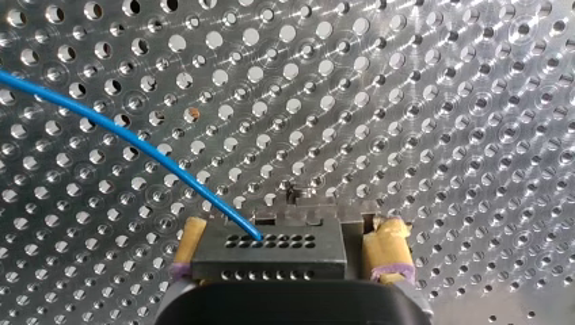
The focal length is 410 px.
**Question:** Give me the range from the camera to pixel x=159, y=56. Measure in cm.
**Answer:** 22.6 cm

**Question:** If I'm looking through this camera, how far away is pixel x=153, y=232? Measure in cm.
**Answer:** 26.9 cm

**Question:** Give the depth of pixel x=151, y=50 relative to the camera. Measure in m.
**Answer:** 0.225 m

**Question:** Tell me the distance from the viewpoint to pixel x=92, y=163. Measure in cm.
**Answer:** 24.8 cm

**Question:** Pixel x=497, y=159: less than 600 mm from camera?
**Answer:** Yes

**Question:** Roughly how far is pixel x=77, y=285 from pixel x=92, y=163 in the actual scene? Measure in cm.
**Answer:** 9.4 cm

